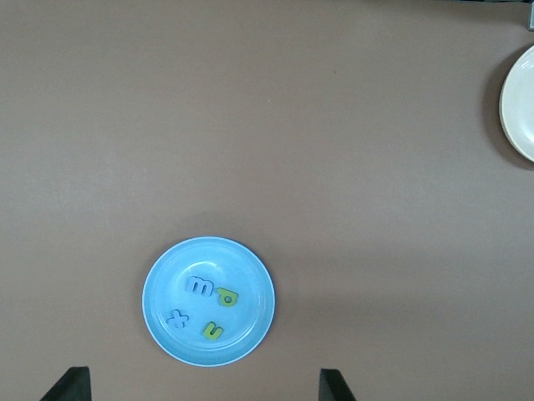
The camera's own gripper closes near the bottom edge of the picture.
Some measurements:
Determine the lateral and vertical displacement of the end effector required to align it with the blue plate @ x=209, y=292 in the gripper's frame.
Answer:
Left by 2.1 centimetres / down by 5.1 centimetres
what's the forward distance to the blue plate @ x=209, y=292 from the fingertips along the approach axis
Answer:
43.7 centimetres
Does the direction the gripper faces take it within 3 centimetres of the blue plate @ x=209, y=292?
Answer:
No
